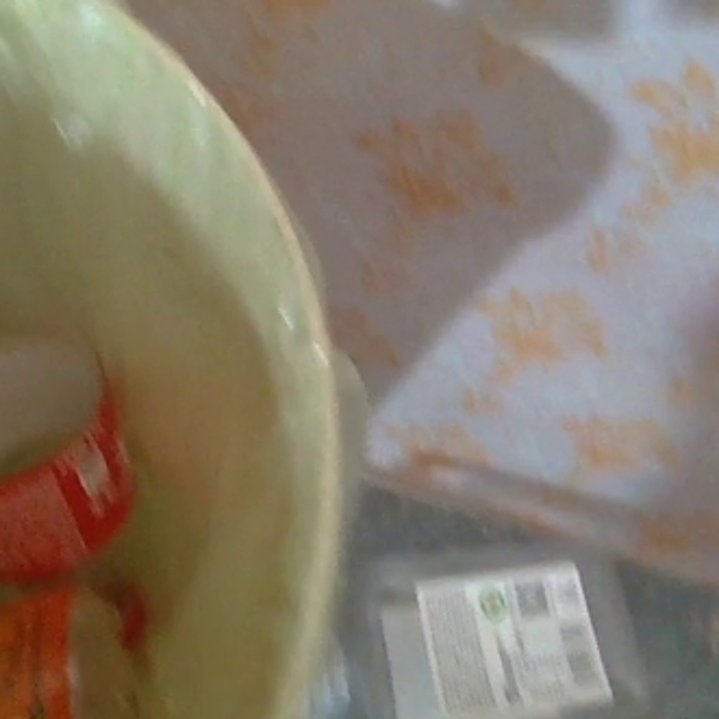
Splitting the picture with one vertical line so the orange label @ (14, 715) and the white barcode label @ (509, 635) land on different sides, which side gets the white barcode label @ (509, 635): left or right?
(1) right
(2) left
1
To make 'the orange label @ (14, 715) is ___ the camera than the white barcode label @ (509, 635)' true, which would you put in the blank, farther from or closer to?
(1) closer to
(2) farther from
1
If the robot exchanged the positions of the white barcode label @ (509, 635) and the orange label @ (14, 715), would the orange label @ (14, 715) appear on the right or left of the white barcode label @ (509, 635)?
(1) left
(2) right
2
